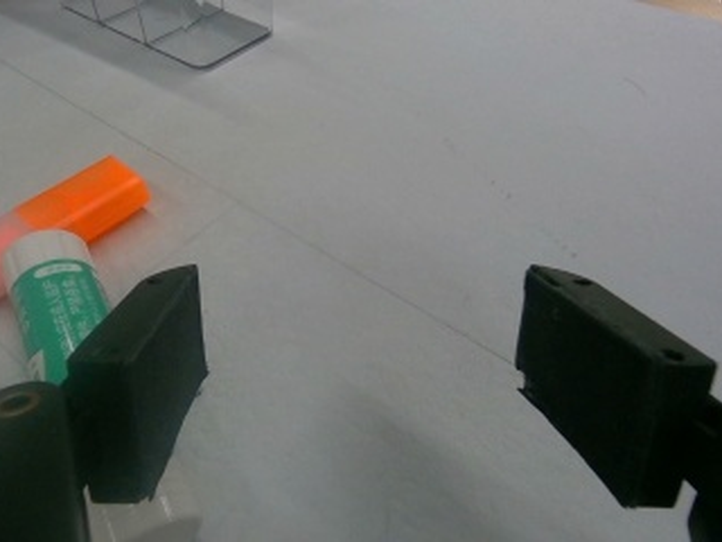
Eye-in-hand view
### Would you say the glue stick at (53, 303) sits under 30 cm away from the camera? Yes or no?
Yes

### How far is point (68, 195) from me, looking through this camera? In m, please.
About 0.160 m

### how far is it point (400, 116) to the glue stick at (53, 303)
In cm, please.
About 16.9 cm

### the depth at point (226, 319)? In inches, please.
About 6.1 in

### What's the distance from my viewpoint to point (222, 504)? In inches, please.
About 4.8 in

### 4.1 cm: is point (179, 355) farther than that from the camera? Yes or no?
Yes

